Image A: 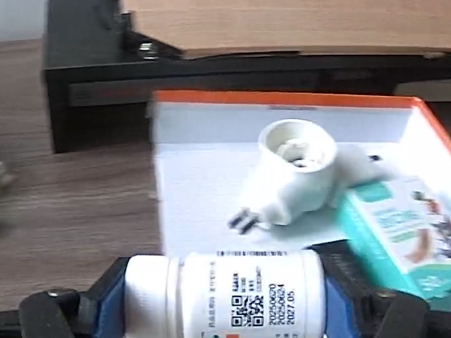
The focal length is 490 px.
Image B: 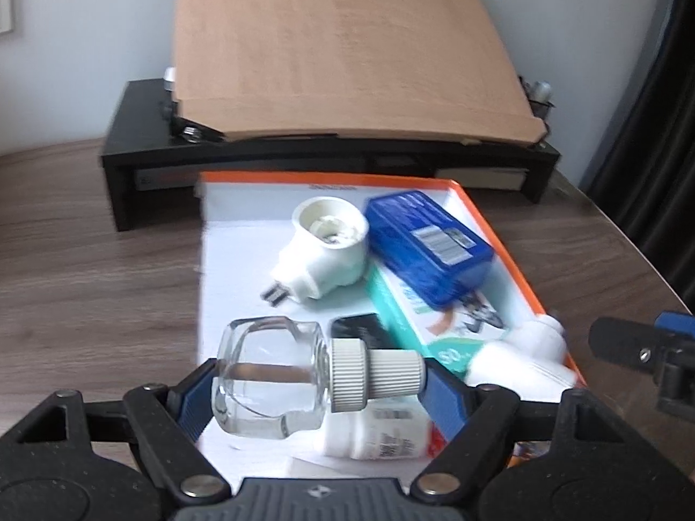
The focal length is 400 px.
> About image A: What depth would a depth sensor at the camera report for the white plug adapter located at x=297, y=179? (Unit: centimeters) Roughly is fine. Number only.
31
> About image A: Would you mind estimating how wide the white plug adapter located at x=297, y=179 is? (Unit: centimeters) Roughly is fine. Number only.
5
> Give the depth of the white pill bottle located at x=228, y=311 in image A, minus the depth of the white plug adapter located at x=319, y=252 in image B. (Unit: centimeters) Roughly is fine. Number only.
-14
